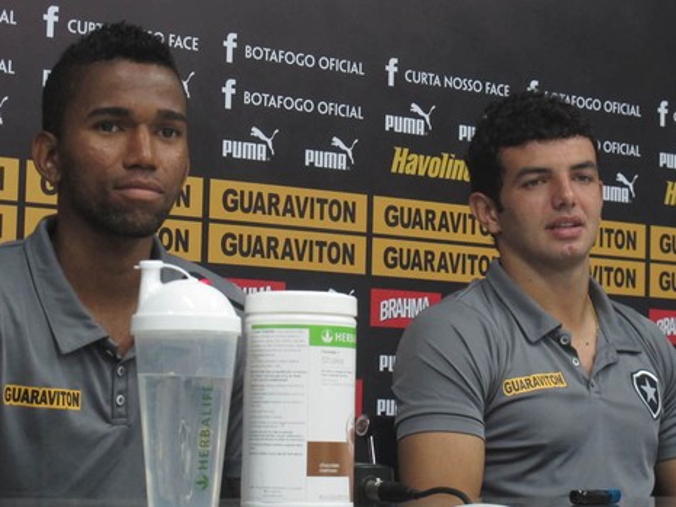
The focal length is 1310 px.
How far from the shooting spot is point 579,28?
11.3 ft

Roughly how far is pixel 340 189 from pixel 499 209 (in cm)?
77

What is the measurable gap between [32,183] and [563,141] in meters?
1.07

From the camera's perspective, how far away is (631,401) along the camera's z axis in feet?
6.88

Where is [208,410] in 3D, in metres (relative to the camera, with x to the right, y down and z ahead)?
(-0.09, 0.11, 0.95)

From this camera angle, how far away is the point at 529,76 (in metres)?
3.35

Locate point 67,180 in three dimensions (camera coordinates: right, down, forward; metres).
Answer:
(-0.35, -0.09, 1.71)

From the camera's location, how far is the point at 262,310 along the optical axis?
99 centimetres

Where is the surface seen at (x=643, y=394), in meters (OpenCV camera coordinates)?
(0.49, 0.23, 2.13)

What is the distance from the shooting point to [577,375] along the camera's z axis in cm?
209

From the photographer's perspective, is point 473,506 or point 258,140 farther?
point 258,140

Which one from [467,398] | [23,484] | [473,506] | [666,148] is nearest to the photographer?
[473,506]

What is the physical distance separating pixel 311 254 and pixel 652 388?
1007 mm

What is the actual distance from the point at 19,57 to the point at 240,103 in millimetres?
504

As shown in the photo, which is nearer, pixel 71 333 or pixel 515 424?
pixel 71 333

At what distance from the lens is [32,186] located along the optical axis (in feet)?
8.60

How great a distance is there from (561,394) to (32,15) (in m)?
1.35

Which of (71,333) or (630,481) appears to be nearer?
(71,333)

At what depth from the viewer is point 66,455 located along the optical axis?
156cm

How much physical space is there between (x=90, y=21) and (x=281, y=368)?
191 centimetres

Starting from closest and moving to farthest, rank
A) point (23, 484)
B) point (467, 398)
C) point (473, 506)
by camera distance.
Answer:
point (473, 506) → point (23, 484) → point (467, 398)

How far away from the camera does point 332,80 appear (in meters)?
3.04

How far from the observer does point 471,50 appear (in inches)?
128
